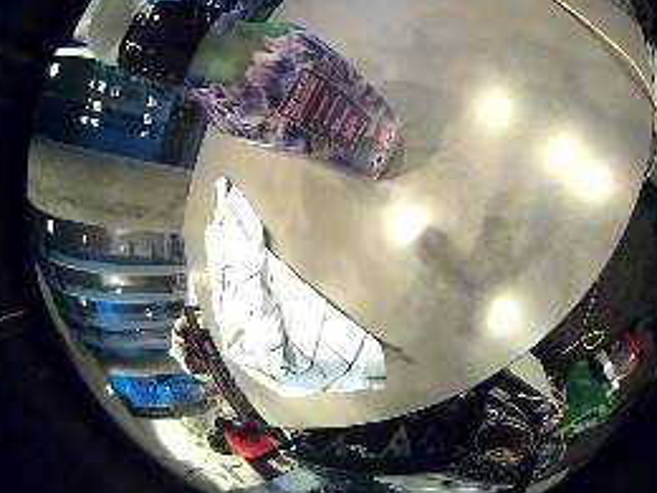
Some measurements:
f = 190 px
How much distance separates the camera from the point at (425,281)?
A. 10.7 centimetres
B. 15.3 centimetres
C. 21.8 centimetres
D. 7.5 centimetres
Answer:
B
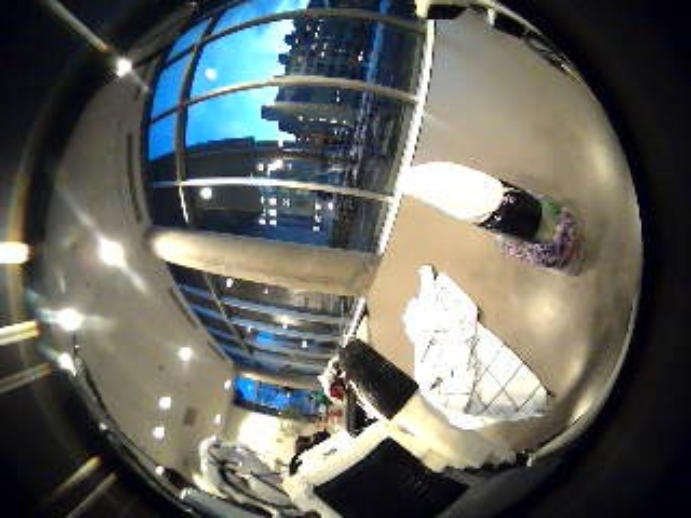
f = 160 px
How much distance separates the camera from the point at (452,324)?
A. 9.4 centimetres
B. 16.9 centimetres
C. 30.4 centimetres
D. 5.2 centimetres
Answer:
C
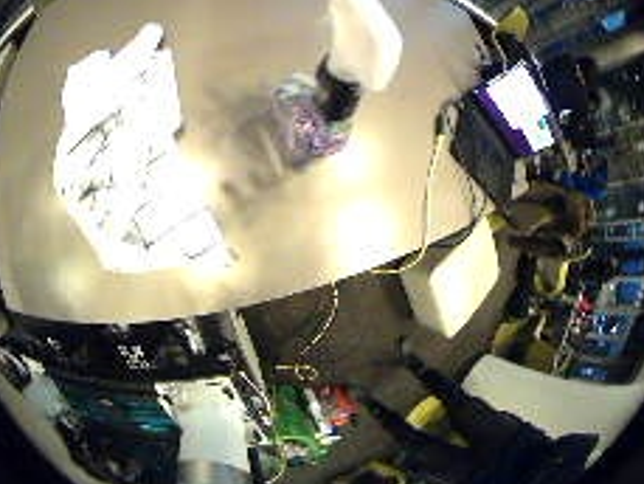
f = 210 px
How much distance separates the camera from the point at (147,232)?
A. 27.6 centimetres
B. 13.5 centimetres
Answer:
A
